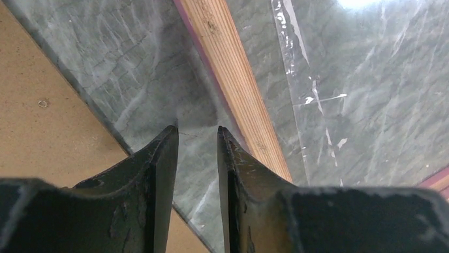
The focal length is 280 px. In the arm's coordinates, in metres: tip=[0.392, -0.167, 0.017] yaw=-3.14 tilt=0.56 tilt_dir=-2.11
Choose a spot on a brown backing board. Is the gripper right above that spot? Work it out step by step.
Brown backing board: pixel (2, 136)
Spot straight below the gripper: (193, 125)
Error right in the image ≈ -0.087 m
Error up in the image ≈ 0.010 m (as if seen from straight overhead; perspective puts the point's pixel below the landing spot)
Image right, in the arm's axes = (cos(yaw), sin(yaw)) = (cos(-3.14), sin(-3.14)) = (-1.000, -0.002)
Image up, in the arm's axes = (-sin(yaw), cos(yaw)) = (0.002, -1.000)
Move = error right · image right + error up · image up = -0.087 · (-1.000, -0.002) + 0.010 · (0.002, -1.000) = (0.087, -0.010) m
Goal = tip + move = (0.392, -0.167) + (0.087, -0.010) = (0.479, -0.177) m
Distance to move = √(0.087² + (-0.010)²) = 0.088 m
Lined up (within 0.02 m)? 0.088 ≥ 0.02, so no
